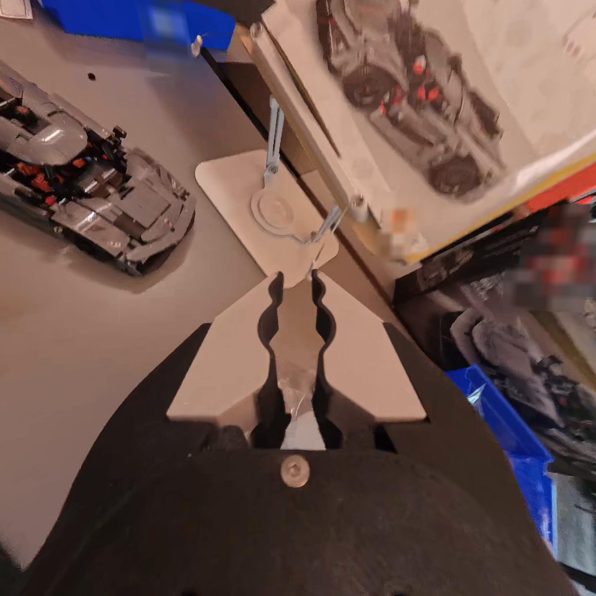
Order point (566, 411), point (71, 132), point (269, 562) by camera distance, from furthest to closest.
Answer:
point (566, 411) → point (71, 132) → point (269, 562)

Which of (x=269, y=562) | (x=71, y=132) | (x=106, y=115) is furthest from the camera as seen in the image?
(x=106, y=115)

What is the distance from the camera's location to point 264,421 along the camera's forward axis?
0.299 metres

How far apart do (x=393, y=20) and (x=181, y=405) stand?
32.5 centimetres

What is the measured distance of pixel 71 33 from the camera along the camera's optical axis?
0.341 m

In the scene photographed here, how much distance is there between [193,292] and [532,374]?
494mm

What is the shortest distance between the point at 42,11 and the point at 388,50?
461mm

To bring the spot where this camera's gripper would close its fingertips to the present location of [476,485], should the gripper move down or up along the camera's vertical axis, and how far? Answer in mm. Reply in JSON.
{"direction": "down", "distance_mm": 53}

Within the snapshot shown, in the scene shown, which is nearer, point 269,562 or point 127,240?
point 269,562

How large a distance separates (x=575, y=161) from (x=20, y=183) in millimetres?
485

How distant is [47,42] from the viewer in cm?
32.1

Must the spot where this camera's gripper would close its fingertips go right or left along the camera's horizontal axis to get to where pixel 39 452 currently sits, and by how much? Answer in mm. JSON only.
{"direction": "left", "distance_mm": 214}

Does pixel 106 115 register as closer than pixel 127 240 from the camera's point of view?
No

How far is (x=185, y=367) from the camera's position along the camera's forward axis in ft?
0.249

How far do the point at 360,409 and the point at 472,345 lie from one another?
44.1 centimetres

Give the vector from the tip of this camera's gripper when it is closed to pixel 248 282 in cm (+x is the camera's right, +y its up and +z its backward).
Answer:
(-7.0, 0.6, -19.8)

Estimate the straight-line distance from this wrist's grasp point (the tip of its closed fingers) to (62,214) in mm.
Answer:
234

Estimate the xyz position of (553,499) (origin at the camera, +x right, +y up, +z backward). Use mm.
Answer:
(362, -286, -355)

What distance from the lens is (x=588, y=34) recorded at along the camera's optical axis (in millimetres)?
209

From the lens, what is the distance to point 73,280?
255 millimetres

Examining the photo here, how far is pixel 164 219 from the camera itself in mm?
276

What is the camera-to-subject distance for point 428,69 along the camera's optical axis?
216 mm

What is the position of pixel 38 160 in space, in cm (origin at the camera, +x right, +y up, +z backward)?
(-22.5, 11.9, -21.6)

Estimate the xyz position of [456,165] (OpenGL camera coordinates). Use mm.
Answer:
(141, 118, -222)

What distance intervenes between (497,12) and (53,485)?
20.88 inches

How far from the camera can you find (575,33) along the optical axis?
209mm

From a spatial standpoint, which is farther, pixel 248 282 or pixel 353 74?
pixel 248 282
